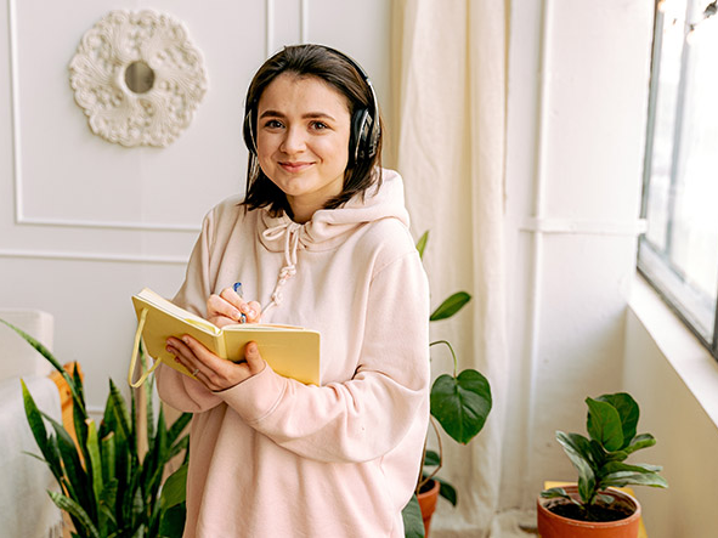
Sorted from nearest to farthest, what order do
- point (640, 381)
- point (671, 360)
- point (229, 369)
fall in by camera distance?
point (229, 369), point (671, 360), point (640, 381)

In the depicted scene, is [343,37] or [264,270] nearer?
[264,270]

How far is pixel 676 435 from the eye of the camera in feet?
6.91

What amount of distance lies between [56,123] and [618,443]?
234 centimetres

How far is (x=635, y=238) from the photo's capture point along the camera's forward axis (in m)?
2.85

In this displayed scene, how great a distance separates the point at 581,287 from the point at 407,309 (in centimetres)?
171

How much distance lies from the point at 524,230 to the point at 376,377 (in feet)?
5.54

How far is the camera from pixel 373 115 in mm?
1377

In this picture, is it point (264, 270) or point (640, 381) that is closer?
point (264, 270)

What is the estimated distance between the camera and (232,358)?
1278 mm

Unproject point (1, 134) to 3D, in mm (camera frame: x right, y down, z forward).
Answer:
(-1365, -515, 3202)

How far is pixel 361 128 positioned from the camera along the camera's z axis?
135cm

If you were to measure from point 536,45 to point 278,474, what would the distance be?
192cm

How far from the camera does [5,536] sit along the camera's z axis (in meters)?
2.12

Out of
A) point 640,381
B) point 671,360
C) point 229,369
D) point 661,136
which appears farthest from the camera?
point 661,136

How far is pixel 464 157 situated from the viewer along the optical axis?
9.50 ft

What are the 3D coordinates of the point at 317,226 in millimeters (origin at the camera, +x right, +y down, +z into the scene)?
(-67, -69, 1356)

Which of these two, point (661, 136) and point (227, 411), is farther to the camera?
point (661, 136)

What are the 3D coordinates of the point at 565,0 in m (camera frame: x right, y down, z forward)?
(0.67, -0.87, 2.71)

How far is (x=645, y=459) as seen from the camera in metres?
2.43

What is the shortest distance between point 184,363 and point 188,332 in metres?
0.07

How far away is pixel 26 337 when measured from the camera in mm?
2186

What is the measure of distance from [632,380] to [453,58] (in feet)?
3.98
